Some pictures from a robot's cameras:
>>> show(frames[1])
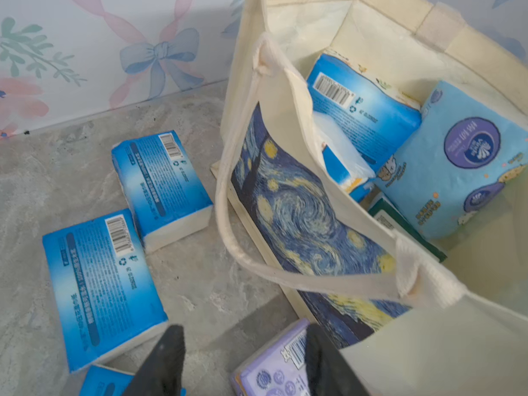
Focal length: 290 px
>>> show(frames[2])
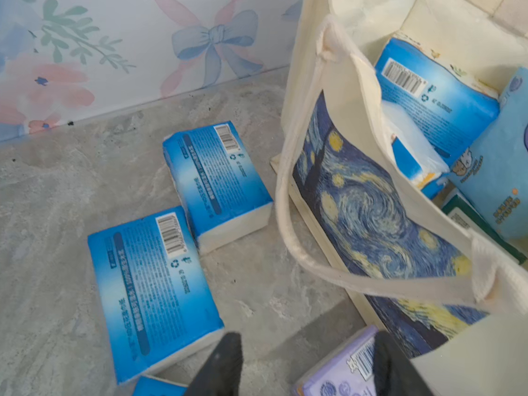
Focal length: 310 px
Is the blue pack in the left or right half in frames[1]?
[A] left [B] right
A
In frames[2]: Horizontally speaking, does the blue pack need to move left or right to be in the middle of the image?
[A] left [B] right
B
